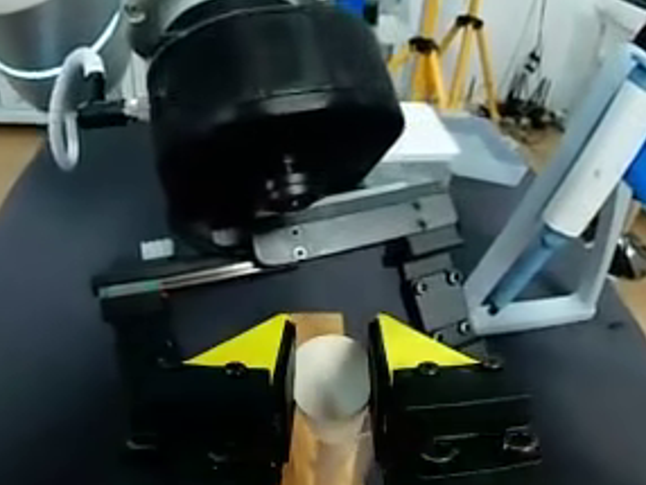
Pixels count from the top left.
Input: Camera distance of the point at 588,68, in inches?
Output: 95.1in
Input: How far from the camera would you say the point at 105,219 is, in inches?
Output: 19.0in
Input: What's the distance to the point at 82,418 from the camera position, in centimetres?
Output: 31.7cm
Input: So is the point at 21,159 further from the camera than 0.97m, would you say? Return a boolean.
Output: true
